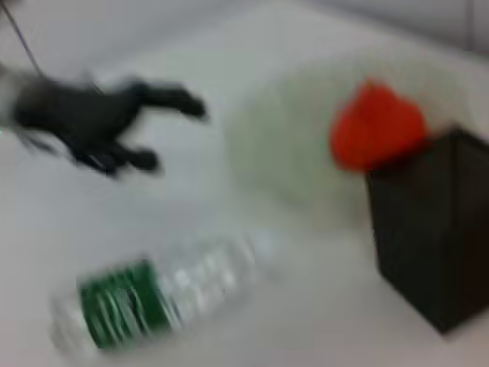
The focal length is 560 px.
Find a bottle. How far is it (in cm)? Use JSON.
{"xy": [151, 296], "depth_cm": 40.5}
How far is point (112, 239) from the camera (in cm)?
55.3
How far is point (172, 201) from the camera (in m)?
0.579
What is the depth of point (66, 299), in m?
0.419
